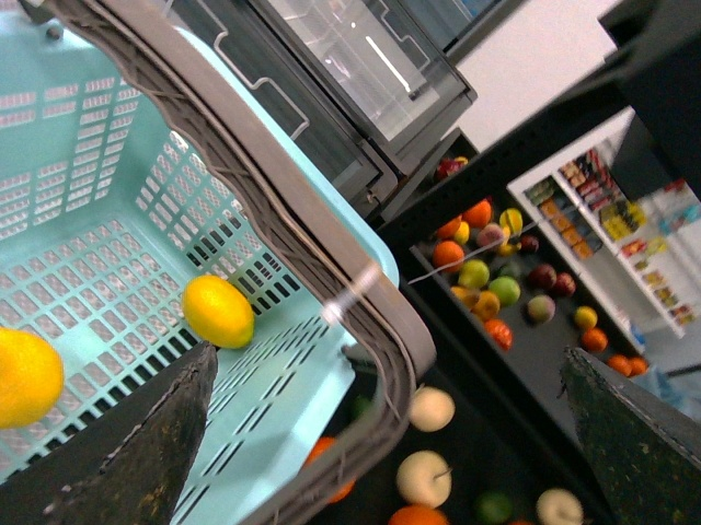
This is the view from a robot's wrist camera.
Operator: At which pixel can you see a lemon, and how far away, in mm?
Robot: x=218, y=311, 412 mm
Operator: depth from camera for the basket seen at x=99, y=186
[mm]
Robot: Around 409 mm
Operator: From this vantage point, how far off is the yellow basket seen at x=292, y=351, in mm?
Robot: No yellow basket in this image
